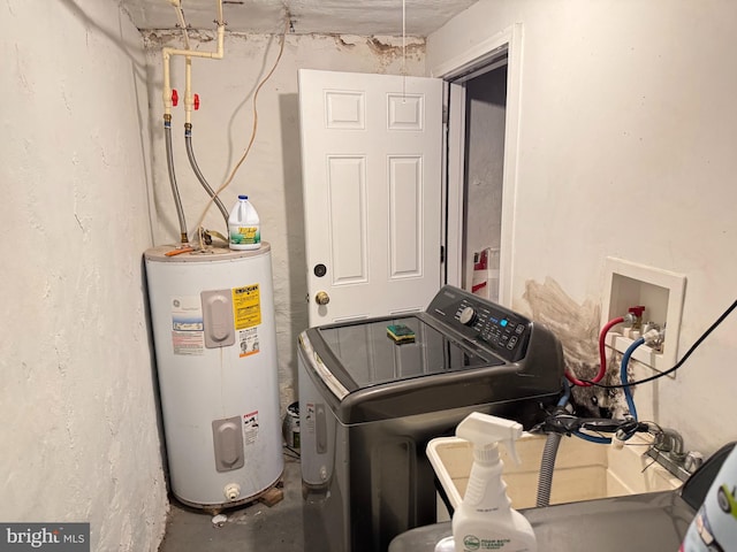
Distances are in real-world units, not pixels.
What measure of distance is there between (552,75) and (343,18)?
43.2 inches

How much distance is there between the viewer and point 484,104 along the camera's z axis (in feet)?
8.20

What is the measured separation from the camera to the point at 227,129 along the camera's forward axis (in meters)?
2.36

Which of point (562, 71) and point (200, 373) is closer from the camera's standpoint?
point (562, 71)

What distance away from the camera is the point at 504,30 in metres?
1.67

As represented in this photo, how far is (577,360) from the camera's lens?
1.39 m

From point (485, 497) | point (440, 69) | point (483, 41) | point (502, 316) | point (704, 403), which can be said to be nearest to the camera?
point (485, 497)

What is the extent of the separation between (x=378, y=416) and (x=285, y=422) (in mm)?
1682

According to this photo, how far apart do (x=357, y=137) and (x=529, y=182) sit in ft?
2.98

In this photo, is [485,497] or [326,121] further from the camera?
[326,121]

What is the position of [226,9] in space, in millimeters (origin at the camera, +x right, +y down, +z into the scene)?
(-592, -1109, 1963)

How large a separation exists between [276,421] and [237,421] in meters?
0.21

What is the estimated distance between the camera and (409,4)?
193 centimetres

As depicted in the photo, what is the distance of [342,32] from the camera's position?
2.36 m

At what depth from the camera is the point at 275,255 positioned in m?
2.56

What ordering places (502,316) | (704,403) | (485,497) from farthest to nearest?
(502,316) > (704,403) > (485,497)

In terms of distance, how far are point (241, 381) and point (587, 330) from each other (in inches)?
54.3

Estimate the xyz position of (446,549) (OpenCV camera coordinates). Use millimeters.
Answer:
(121, 425, 732)

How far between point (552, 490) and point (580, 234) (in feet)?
2.30

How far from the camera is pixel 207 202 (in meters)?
2.41

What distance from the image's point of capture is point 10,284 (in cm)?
89

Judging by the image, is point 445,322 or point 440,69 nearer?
point 445,322

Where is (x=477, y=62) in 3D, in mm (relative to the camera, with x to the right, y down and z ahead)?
(449, -881, 1945)
